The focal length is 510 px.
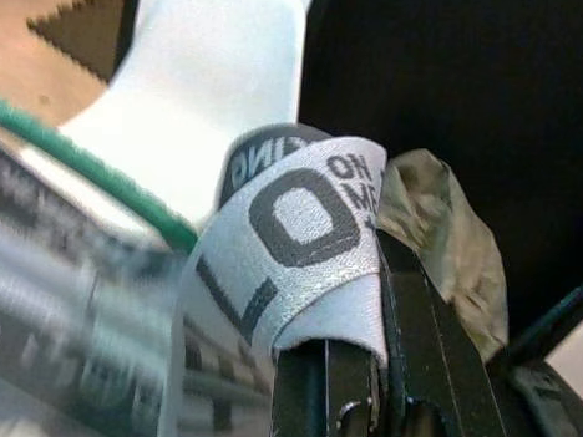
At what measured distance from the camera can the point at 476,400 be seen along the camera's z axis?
0.221 ft

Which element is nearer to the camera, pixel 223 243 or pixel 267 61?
pixel 223 243

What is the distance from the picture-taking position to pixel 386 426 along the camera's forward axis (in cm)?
7.1

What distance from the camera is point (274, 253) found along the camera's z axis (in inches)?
3.13

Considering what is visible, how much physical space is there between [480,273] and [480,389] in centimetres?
97.5

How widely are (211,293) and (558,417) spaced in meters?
0.925

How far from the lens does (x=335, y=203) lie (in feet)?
0.273

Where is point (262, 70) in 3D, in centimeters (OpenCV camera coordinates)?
(-5.6, -28.1, 94.1)

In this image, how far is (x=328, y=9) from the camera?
36.30 inches

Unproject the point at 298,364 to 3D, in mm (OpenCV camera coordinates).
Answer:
(1, 20, 71)

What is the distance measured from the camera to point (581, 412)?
87.9cm

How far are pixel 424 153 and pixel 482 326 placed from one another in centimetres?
35.9

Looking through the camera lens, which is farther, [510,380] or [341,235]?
[510,380]

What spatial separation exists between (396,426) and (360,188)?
0.127 feet

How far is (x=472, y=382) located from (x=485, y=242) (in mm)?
999

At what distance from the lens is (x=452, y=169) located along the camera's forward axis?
1.102 m

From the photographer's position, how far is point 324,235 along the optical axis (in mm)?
80

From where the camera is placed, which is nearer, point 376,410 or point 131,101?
point 376,410

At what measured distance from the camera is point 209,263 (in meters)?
0.090

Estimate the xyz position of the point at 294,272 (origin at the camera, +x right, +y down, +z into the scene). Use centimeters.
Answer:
(0.1, 0.8, 7.7)

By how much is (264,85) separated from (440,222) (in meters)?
0.429
